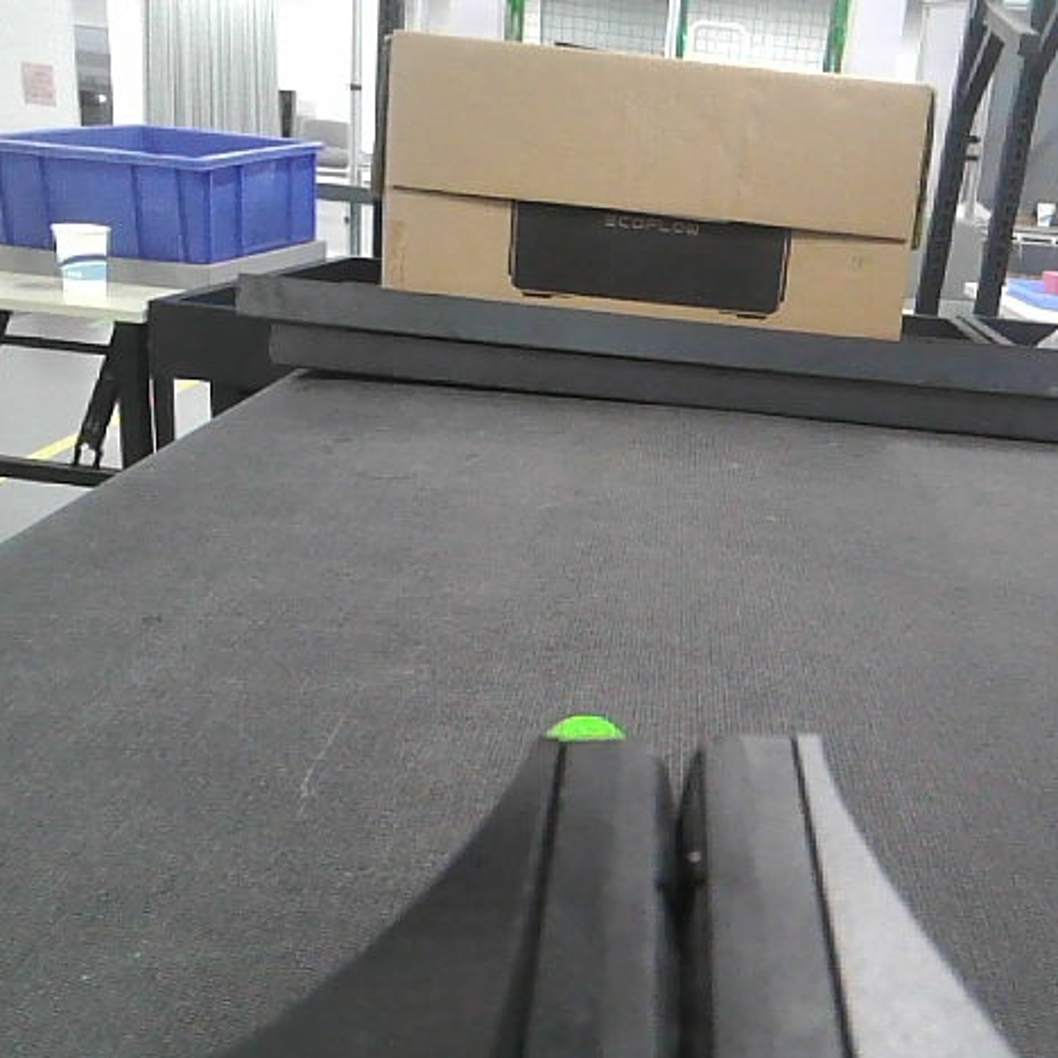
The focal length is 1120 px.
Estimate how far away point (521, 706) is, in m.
0.47
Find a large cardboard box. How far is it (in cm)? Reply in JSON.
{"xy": [663, 179], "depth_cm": 94.4}
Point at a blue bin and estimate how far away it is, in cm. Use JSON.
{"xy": [154, 195], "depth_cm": 146.8}
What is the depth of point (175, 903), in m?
0.34
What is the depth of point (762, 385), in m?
0.97
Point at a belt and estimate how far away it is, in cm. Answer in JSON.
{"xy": [864, 588], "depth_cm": 62.3}
